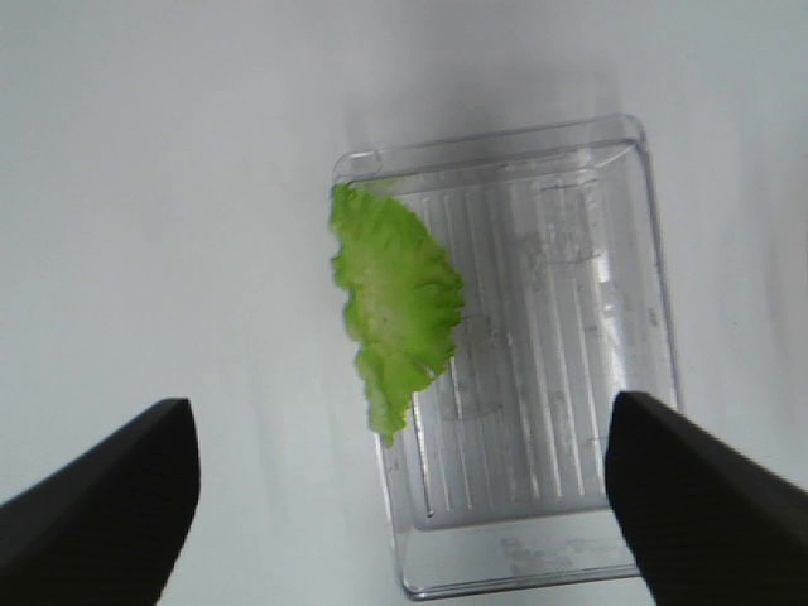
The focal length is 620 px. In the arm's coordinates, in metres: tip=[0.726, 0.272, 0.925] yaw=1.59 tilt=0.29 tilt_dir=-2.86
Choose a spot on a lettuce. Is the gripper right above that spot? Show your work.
Lettuce: pixel (397, 274)
Spot straight below the gripper: (422, 309)
Gap right in the picture: about -0.013 m
Gap up in the picture: about 0.017 m
Picture right, in the arm's axes = (cos(yaw), sin(yaw)) = (cos(1.59), sin(1.59)) = (-0.019, 1.000)
Picture up, in the arm's axes = (-sin(yaw), cos(yaw)) = (-1.000, -0.019)
Move = gap right * picture right + gap up * picture up = -0.013 * (-0.019, 1.000) + 0.017 * (-1.000, -0.019) = (-0.017, -0.013) m
Goal = tip + move = (0.726, 0.272) + (-0.017, -0.013) = (0.709, 0.259) m
Distance to move = sqrt((-0.017)^2 + (-0.013)^2) = 0.021 m
Lined up (within 0.02 m)? 0.021 >= 0.02, so no
